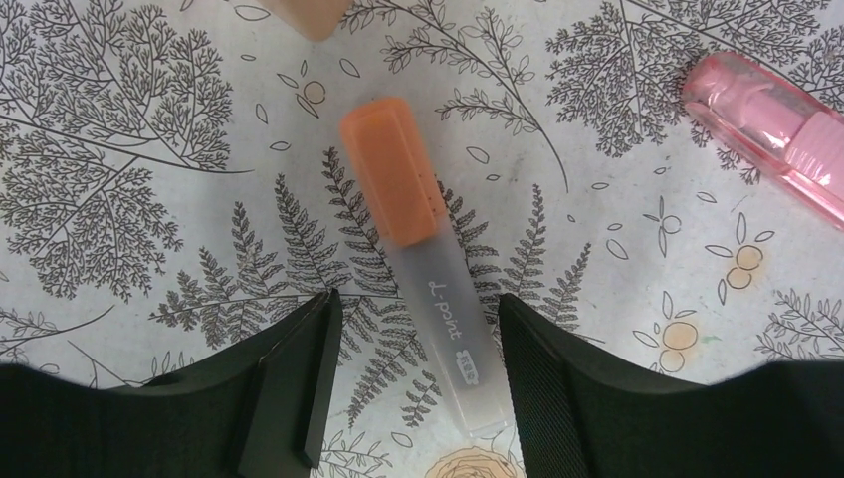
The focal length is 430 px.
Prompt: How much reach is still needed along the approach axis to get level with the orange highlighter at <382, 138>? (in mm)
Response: 25

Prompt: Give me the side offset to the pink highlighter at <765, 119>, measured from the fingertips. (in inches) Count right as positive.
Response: +4.3

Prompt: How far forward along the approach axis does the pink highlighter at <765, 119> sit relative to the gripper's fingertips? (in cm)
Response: 3.3

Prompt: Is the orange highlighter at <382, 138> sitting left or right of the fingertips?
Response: left

